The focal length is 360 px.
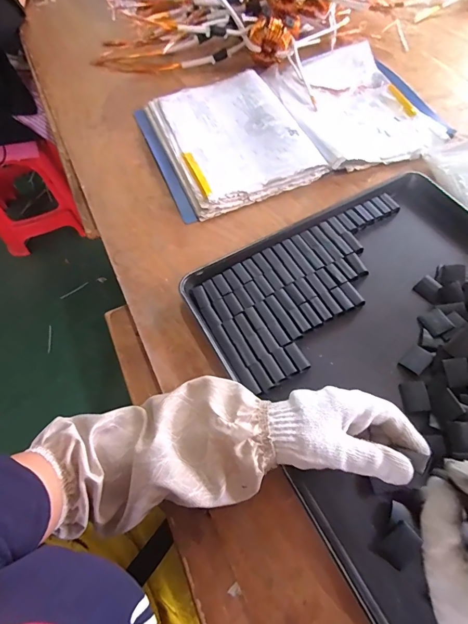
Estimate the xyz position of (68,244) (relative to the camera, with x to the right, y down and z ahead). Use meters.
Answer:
(-0.667, -0.274, 1.450)

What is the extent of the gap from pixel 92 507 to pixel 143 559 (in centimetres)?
11.4

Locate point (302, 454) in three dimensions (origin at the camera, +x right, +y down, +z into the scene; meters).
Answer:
(0.057, 0.117, 0.294)

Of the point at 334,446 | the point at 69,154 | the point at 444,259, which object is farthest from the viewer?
the point at 69,154

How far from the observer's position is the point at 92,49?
0.788 m

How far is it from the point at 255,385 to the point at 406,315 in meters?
0.207

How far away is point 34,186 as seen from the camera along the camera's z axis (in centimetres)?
166.0

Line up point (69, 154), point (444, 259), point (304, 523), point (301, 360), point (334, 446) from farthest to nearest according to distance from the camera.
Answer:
1. point (69, 154)
2. point (444, 259)
3. point (301, 360)
4. point (304, 523)
5. point (334, 446)

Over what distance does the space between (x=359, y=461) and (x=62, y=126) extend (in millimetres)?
747

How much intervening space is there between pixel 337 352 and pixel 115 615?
31.2 cm

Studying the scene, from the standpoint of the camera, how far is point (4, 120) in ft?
3.544

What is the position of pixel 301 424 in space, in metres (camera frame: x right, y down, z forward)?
(0.056, 0.094, 0.299)

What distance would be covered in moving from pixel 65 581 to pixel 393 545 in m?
0.269

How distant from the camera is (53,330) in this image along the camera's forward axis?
1368 millimetres

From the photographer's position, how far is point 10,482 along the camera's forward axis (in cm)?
25.9

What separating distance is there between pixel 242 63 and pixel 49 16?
563 millimetres

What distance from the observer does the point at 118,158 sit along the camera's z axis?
0.610 m

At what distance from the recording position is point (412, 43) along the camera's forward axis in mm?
757

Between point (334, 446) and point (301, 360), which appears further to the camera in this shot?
point (301, 360)

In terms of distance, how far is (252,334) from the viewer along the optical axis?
423 mm

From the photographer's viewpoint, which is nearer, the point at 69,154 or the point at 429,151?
the point at 429,151

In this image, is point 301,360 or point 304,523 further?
point 301,360

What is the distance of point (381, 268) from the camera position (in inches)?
18.65
